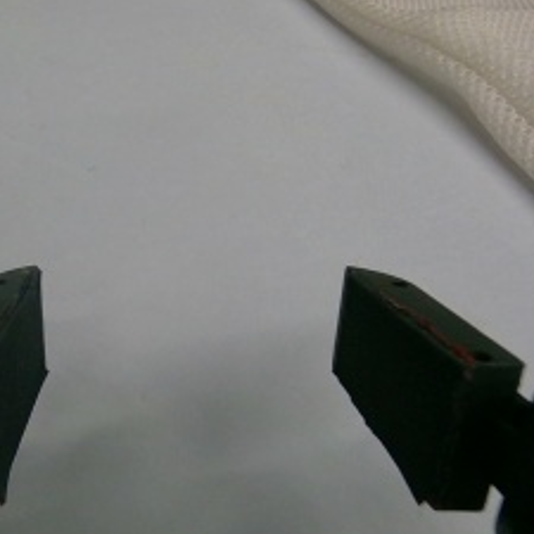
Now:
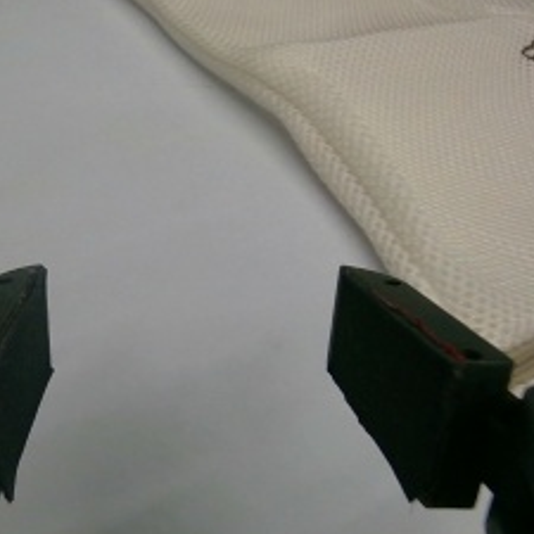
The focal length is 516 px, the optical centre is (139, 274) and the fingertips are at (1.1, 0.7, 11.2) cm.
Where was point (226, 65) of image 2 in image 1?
[389, 29]
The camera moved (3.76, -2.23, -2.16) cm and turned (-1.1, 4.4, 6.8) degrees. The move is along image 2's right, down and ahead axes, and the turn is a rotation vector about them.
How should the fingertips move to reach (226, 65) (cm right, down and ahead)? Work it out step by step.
In image 1: (389, 29)
Lens distortion: small
Without the rotation = (389, 29) rotated by (1.1, -4.4, -6.8) degrees = (314, 0)
Shift in x = 314 − 226 = 88 px
Pixels from centre = 314 − 139 = 175 px
Depth = (focal length × move right − pixels from centre × move ahead) ÷ shift = (516 × 3.76 − 175 × (-2.16)) ÷ 88 = (1940.16 − (-378)) ÷ 88 = 2318.16 ÷ 88 = 26.3 cm
Right of the camera = (x − centre x) × depth ÷ focal length = (226 − 139) × 26.3 ÷ 516 = 4.4 cm
Down from the camera = (y − centre y) × depth ÷ focal length = (65 − 274) × 26.3 ÷ 516 = -10.7 cm
From the fingertips = (right, down, depth) − fingertips = (4.4, -10.7, 26.3) − (1.1, 0.7, 11.2) = (3.3, -11.4, 15.1) cm
Is that point where the fingertips would close? no
